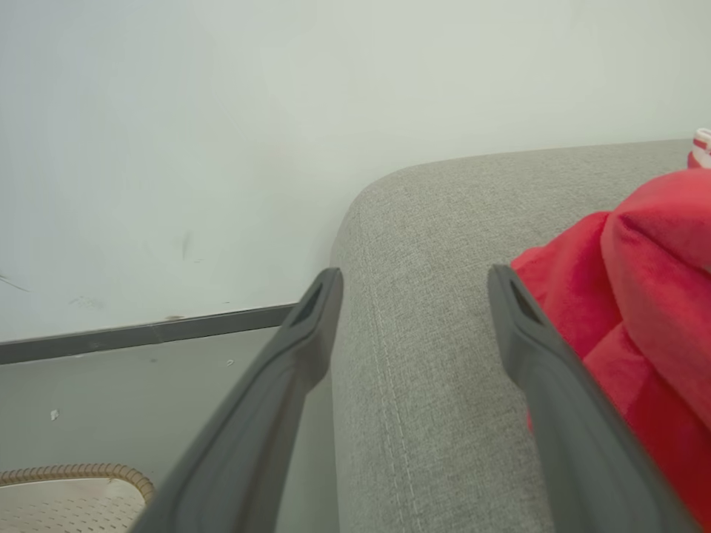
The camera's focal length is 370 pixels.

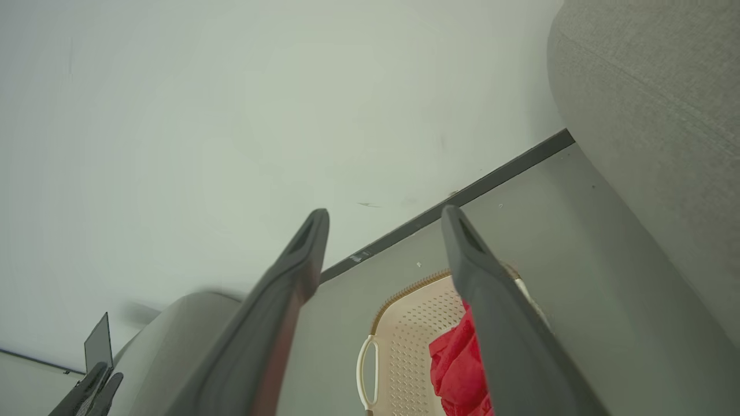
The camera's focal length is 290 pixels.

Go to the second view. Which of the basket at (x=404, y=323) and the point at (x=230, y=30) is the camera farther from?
basket at (x=404, y=323)
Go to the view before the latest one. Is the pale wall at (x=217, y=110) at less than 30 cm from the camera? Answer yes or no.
no
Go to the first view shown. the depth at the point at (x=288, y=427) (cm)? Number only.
7.2
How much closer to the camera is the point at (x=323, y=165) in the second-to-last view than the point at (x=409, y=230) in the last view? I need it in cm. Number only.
34.7
